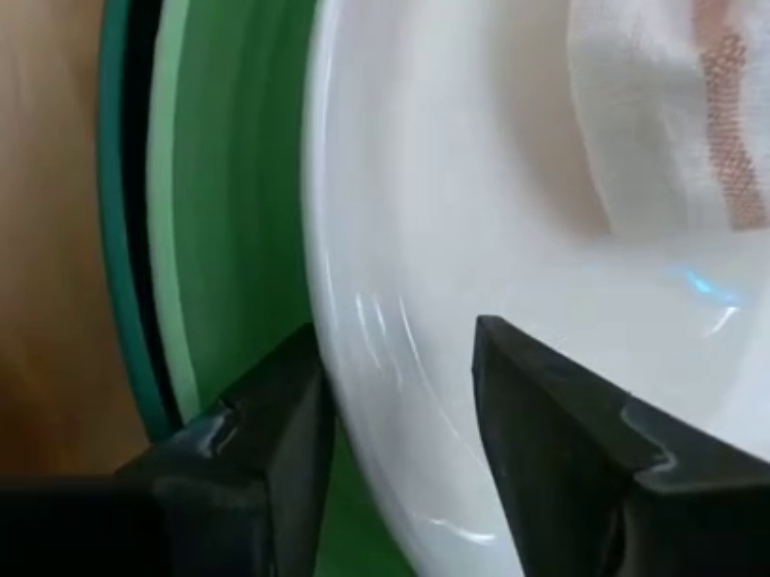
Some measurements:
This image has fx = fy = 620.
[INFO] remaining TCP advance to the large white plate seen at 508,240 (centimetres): 2.2
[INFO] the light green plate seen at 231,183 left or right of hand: left
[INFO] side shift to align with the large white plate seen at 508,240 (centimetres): right by 2.1
